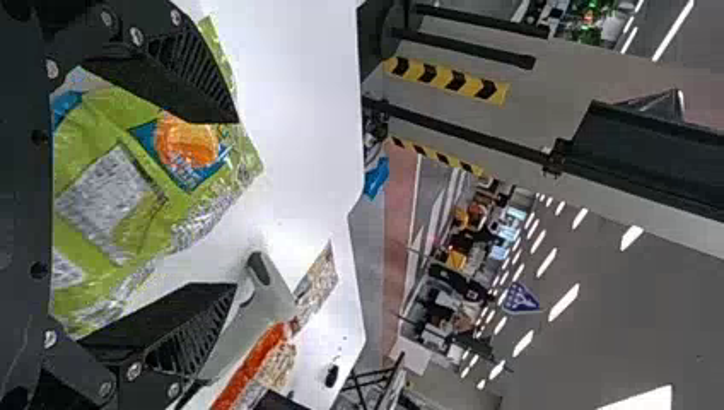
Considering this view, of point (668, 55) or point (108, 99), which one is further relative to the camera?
point (668, 55)

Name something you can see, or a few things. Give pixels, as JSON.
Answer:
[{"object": "green bag", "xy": [111, 214]}]

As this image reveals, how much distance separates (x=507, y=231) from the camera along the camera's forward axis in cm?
1193.0

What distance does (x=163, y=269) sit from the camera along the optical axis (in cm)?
35.9

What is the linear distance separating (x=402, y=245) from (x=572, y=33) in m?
7.331

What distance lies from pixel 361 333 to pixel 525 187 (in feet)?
5.572

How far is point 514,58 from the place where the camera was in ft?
6.564

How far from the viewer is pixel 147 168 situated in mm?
271

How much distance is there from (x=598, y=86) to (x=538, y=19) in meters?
7.135

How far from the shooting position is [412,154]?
3954 mm

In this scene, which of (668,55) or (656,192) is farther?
(668,55)

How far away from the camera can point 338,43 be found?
1.598 ft

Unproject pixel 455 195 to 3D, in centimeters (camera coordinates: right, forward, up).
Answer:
(212.2, 847.8, 17.6)

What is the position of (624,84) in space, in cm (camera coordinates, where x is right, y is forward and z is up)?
(157.7, 220.9, 71.6)

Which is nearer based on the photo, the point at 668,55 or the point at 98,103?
the point at 98,103

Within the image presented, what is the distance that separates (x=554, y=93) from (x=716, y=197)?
1127 mm

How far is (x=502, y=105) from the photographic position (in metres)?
2.216

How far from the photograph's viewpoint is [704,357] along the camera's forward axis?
3502 mm
